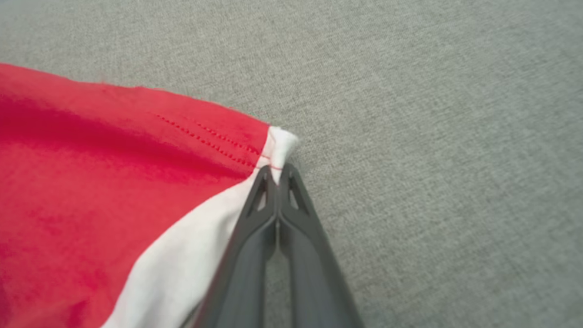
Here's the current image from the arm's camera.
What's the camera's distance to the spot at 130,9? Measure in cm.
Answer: 16.4
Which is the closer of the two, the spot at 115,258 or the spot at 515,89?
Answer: spot at 115,258
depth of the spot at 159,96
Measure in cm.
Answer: 12.1
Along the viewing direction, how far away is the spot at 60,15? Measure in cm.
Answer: 17.0
